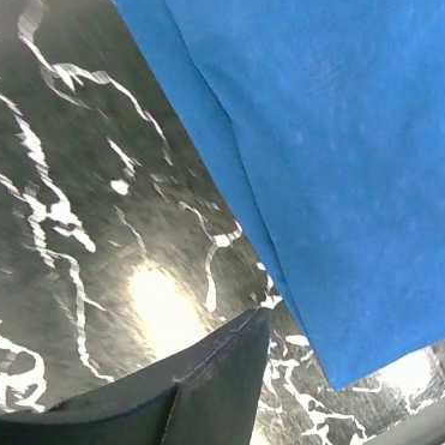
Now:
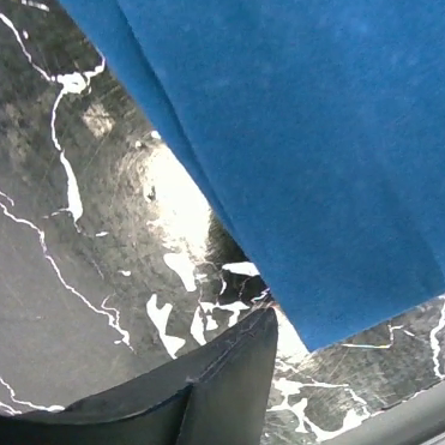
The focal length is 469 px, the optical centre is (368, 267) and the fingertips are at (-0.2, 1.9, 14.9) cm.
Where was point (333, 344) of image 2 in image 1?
[346, 387]
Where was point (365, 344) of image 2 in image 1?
[365, 388]
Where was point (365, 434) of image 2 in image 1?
out of view
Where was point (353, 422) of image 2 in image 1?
[356, 443]
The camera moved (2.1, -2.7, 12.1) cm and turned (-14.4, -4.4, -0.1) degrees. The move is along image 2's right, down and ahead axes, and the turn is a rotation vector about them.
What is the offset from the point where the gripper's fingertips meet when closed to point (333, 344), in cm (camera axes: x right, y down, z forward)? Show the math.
In image 1: (346, 387)
Lens distortion: small
Without the rotation = (346, 387) rotated by (14.4, 4.4, 0.1) degrees = (382, 267)
Parallax in y = 267 - 344 = -77 px
Pixels from centre = 267 - 267 = 0 px
Depth = (focal length · move down - pixels from centre · move ahead) / parallax = (469 · (-2.7) - 0 · 12.1) / (-77) = (-1266.3 - 0) / (-77) = -1266.3 / (-77) = 16.4 cm
Right of the camera = (x - centre x) · depth / focal length = (333 - 368) · 16.4 / 469 = -1.2 cm
Down from the camera = (y - centre y) · depth / focal length = (344 - 267) · 16.4 / 469 = 2.7 cm
From the fingertips = (right, down, depth) - fingertips = (-1.2, 2.7, 16.4) - (-0.2, 1.9, 14.9) = (-1.0, 0.8, 1.5) cm
Between the fingers? maybe
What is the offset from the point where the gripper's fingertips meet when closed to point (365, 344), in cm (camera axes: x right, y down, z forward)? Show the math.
In image 1: (365, 388)
Lens distortion: small
Without the rotation = (365, 388) rotated by (14.4, 4.4, 0.1) degrees = (401, 268)
Parallax in y = 268 - 344 = -76 px
Pixels from centre = 268 - 267 = 1 px
Depth = (focal length · move down - pixels from centre · move ahead) / parallax = (469 · (-2.7) - 1 · 12.1) / (-76) = (-1266.3 - 12.1) / (-76) = -1278.4 / (-76) = 16.8 cm
Right of the camera = (x - centre x) · depth / focal length = (365 - 368) · 16.8 / 469 = -0.1 cm
Down from the camera = (y - centre y) · depth / focal length = (344 - 267) · 16.8 / 469 = 2.8 cm
From the fingertips = (right, down, depth) - fingertips = (-0.1, 2.8, 16.8) - (-0.2, 1.9, 14.9) = (0.1, 0.9, 1.9) cm
Between the fingers? no
